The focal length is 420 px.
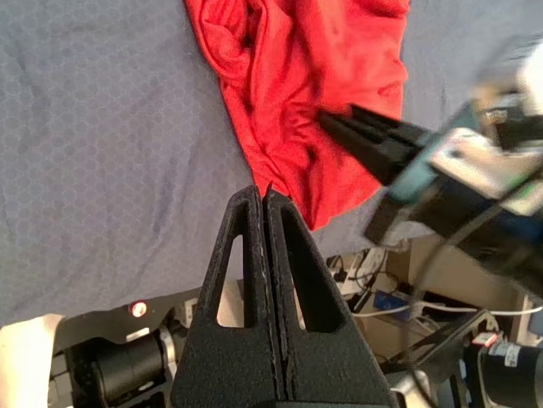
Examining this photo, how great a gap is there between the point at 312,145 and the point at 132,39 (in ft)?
0.493

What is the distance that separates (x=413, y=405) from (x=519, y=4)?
0.558 metres

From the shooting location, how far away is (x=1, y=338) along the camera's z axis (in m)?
0.523

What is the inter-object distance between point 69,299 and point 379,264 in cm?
144.1

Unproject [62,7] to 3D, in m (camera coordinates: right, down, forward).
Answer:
(-0.110, -0.104, 0.210)

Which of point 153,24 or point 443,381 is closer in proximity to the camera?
point 153,24

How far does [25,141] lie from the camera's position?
0.677 feet

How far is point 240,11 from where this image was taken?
280 mm

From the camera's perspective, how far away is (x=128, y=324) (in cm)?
65.6

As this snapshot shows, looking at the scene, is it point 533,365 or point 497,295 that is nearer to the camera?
point 533,365

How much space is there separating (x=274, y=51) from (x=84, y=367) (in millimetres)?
607

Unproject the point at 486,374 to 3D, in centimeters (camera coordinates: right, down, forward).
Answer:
(28.7, 23.1, 59.0)

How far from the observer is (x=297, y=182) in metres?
0.340

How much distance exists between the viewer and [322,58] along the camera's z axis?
0.980ft

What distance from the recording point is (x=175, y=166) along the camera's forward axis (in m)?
0.281

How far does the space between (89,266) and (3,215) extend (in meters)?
0.069

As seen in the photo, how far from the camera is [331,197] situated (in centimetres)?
33.4

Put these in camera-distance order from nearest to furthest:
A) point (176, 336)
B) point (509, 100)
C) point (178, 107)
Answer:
point (509, 100)
point (178, 107)
point (176, 336)

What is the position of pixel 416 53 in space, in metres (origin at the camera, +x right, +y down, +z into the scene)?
(0.153, -0.161, 0.469)

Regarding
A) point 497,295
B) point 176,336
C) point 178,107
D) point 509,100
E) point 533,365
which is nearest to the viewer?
point 509,100

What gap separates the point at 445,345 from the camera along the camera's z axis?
0.585 metres

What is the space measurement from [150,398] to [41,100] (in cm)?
64.8

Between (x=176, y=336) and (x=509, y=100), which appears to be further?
(x=176, y=336)
